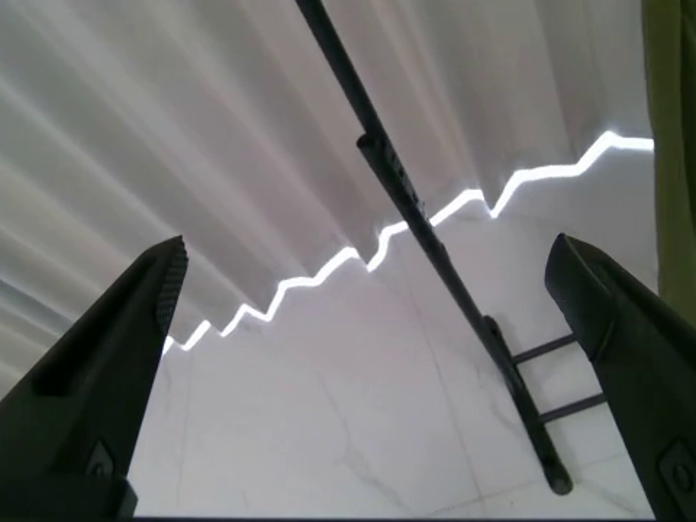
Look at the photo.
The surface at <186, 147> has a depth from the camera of 1139 mm.
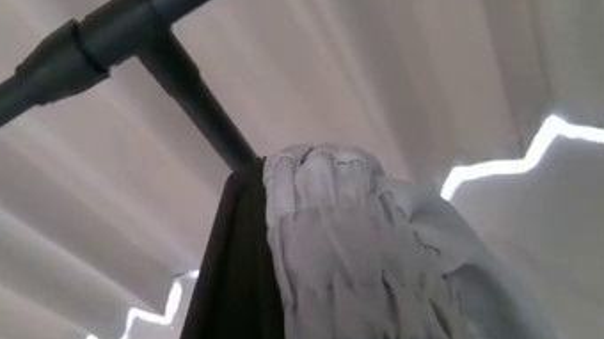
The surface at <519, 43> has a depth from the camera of 1225 mm.
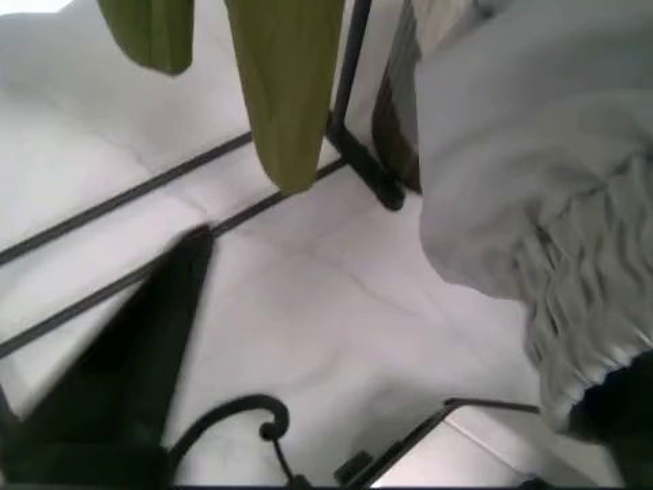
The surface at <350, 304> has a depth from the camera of 758 mm.
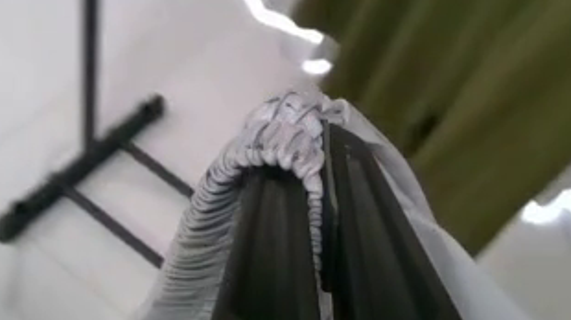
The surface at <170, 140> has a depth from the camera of 1135 mm.
